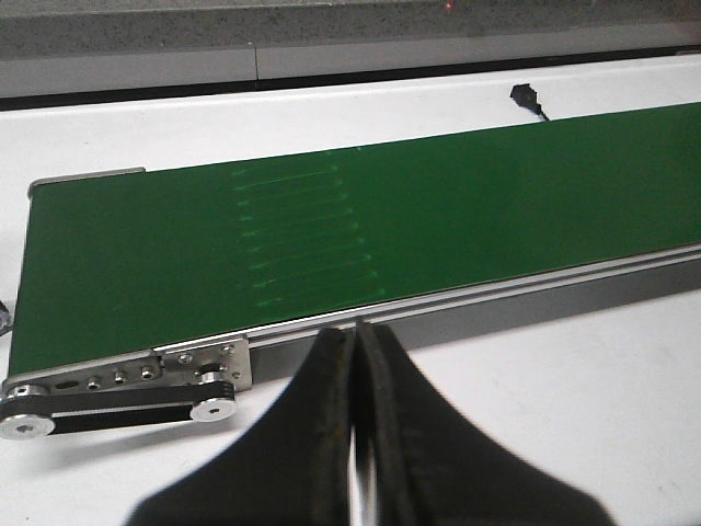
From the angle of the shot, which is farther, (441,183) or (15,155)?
(15,155)

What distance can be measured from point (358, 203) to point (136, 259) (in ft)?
0.510

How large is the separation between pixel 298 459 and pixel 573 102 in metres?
0.624

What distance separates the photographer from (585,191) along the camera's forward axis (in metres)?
0.416

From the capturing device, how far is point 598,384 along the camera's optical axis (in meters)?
0.387

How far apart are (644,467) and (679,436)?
0.038m

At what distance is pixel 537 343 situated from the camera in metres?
0.406

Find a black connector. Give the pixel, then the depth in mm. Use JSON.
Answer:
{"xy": [529, 99], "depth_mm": 588}

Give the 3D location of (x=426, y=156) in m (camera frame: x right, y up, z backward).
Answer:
(0.060, 0.066, -0.430)

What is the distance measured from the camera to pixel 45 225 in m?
0.359

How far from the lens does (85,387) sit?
301 mm

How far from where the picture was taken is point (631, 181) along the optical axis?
42.5cm

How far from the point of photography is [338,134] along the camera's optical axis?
1.791ft

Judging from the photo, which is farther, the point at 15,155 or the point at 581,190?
the point at 15,155

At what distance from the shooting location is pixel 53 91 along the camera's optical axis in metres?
0.538

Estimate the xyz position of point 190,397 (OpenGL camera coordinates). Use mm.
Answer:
(-93, -92, -313)

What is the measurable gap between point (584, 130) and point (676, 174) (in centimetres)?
7.9

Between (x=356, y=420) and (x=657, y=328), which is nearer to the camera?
(x=356, y=420)
